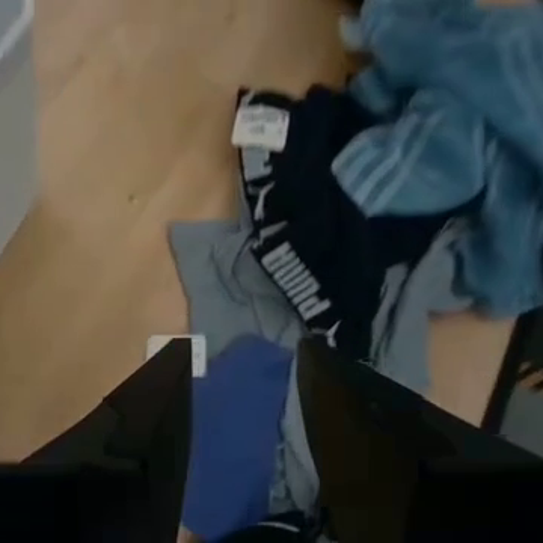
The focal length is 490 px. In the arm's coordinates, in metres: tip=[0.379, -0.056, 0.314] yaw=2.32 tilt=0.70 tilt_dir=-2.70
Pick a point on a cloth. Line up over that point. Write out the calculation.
Cloth: pixel (489, 85)
Going straight down, the gripper lands at: (122, 415)
Error right in the image: about 0.282 m
Error up in the image: about 0.264 m
Image right, in the arm's axes = (cos(yaw), sin(yaw)) = (cos(2.32), sin(2.32)) = (-0.681, 0.732)
Image up, in the arm's axes = (-sin(yaw), cos(yaw)) = (-0.732, -0.681)
Move = error right * image right + error up * image up = 0.282 * (-0.681, 0.732) + 0.264 * (-0.732, -0.681) = (-0.385, 0.027) m
Target = tip + move = (0.379, -0.056) + (-0.385, 0.027) = (-0.006, -0.029) m
Length of the move = sqrt((-0.385)^2 + 0.027^2) = 0.386 m
Lined up to begin with (within 0.02 m)? 0.386 >= 0.02, so no
